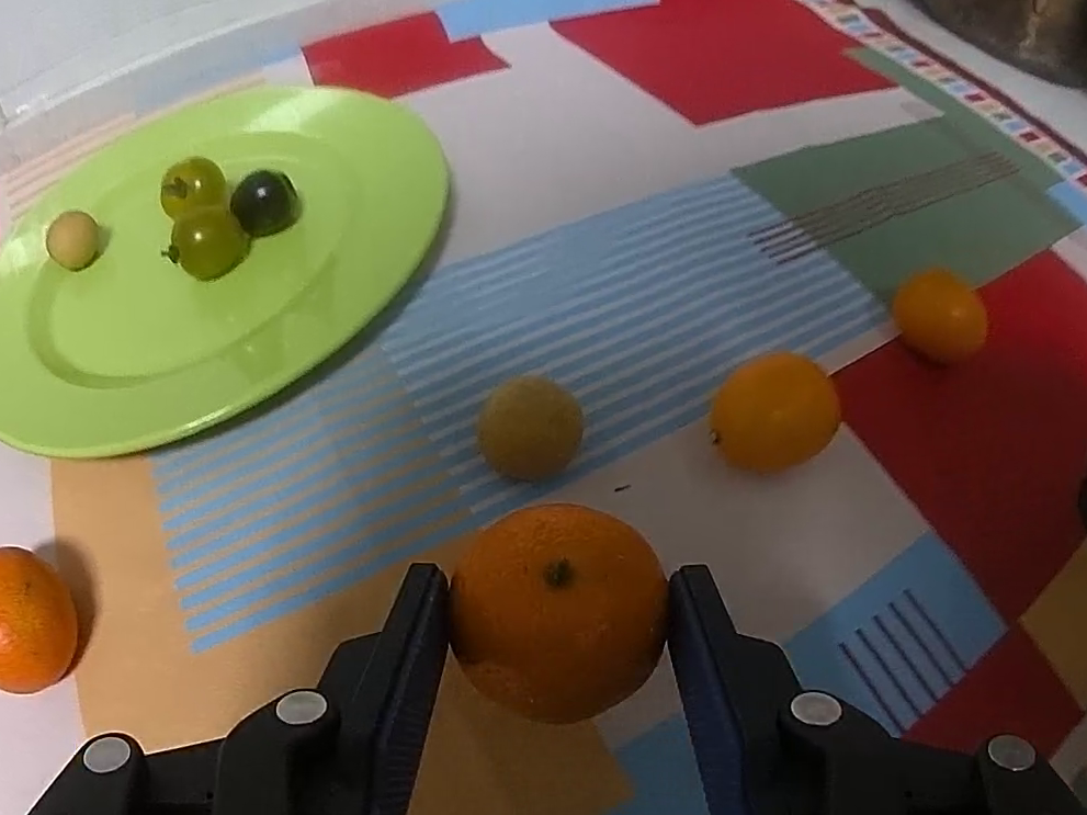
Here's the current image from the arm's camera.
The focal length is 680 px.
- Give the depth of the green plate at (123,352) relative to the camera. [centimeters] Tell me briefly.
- Approximately 20.7 cm.
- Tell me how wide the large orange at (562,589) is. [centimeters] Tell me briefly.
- My estimate is 3.5 cm.
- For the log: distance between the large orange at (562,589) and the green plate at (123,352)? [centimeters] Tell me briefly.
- They're about 19.6 cm apart.
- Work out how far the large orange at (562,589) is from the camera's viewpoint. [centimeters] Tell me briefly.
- It's about 9.9 cm away.
